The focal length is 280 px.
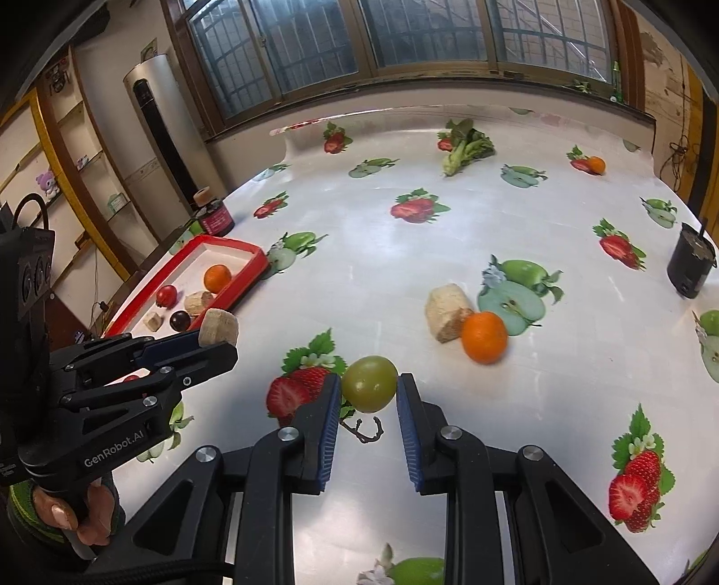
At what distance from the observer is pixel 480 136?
0.394 metres

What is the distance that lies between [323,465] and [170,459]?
219mm

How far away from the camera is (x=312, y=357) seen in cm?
22.0

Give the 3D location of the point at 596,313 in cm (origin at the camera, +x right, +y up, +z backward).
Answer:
(19.8, -0.3, -17.8)

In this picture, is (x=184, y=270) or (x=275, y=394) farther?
(x=184, y=270)

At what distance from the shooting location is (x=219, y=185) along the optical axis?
5.667ft

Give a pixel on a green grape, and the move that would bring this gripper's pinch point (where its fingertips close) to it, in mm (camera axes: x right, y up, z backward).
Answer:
(370,384), offset (0, 4, 10)

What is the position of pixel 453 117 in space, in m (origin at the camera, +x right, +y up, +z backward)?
(0.171, 0.380, -0.430)

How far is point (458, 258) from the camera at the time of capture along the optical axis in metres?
0.256

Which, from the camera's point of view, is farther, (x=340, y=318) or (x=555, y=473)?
(x=340, y=318)

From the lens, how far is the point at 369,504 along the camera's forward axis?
139 millimetres

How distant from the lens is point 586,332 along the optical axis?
0.171m

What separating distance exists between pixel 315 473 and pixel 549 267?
261mm

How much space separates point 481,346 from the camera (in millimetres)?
165

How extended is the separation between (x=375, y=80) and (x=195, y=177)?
137.0 centimetres

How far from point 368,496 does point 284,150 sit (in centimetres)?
188.0

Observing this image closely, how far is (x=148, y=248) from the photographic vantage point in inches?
64.79

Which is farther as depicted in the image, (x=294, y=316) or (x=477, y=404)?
(x=294, y=316)
